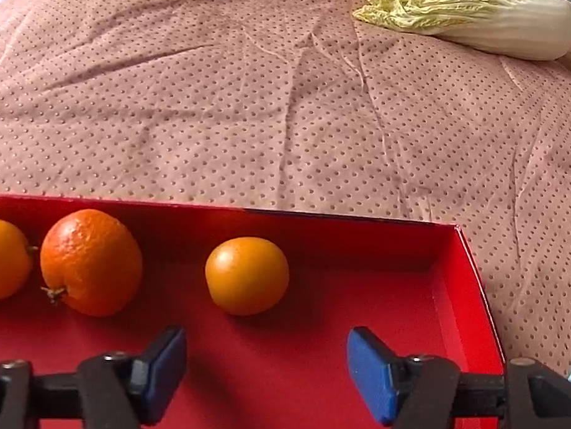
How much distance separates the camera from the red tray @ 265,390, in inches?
6.5 in.
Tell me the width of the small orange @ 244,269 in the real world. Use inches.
1.2 in.
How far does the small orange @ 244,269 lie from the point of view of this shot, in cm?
16.8 cm.
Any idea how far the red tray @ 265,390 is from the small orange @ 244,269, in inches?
1.8 in.
